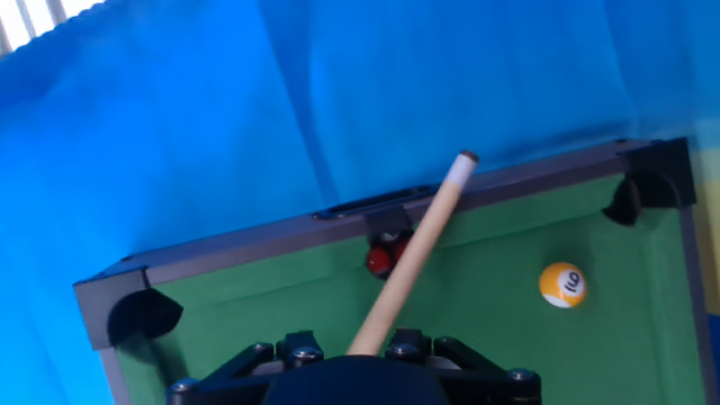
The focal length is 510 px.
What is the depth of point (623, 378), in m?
0.319
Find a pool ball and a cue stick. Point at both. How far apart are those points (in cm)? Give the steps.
Pool ball: pixel (564, 287), depth ≈ 28.5 cm
Cue stick: pixel (390, 299), depth ≈ 27.6 cm
Offset in the image plane ≈ 9.7 cm
Depth offset = 28.5 - 27.6 = 0.9 cm
Total distance = √(offset in the image plane² + depth offset²) = √(9.7² + 0.9²) = 9.7 cm
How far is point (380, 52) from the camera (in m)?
0.340
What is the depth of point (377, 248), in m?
0.325
